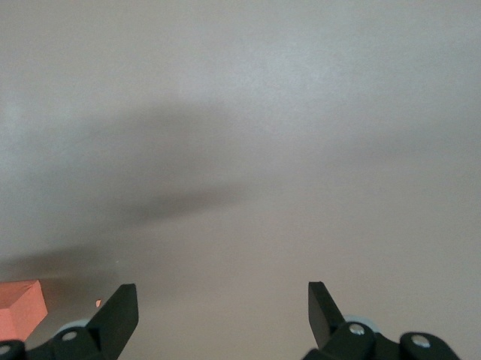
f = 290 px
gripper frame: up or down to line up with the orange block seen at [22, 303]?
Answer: down
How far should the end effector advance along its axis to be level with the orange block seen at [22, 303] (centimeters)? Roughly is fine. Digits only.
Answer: 20
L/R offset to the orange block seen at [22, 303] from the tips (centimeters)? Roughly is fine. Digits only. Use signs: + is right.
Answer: -27
